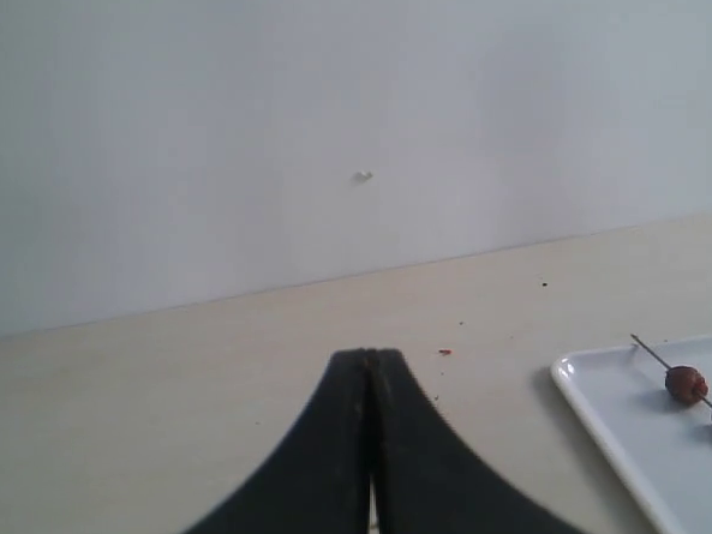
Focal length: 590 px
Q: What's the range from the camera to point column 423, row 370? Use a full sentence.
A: The estimated depth of point column 423, row 370 from the camera is 51.3 centimeters.
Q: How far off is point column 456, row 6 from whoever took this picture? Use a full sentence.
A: Point column 456, row 6 lies at roughly 59.5 centimeters from the camera.
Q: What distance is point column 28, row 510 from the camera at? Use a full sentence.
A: The distance from the camera to point column 28, row 510 is 41.5 centimeters.
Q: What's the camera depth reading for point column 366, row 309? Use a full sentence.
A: In camera coordinates, point column 366, row 309 has a depth of 62.7 centimeters.
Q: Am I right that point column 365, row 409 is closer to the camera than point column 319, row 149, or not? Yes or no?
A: yes
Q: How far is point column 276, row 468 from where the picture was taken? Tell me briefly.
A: The camera depth at point column 276, row 468 is 7.8 centimeters.
